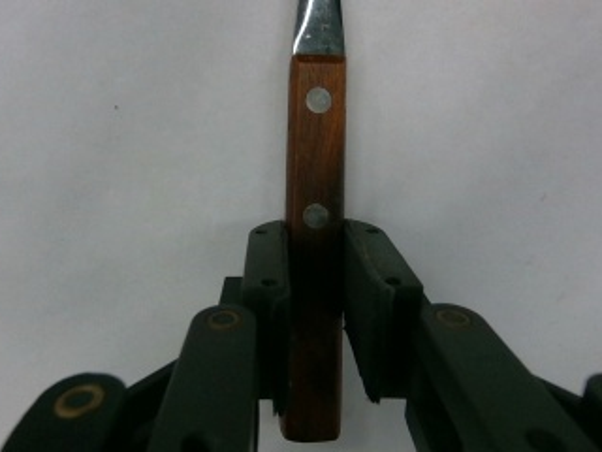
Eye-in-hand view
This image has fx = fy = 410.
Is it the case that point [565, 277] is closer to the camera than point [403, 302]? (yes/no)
no
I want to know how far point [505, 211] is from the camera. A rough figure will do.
11 centimetres
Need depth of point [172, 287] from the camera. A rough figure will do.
11 centimetres
